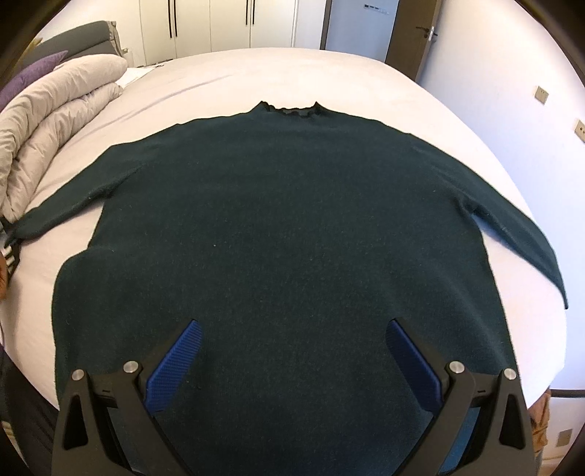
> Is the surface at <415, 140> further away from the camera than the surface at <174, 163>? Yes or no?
yes
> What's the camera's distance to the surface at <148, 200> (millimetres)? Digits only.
200
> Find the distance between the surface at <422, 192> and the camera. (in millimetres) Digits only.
223
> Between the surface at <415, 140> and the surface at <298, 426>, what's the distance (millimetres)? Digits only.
394
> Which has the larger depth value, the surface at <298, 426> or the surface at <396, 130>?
surface at <396, 130>
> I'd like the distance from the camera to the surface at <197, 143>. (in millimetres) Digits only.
255
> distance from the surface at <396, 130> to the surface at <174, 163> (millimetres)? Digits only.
334
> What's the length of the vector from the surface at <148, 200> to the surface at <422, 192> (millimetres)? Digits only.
305
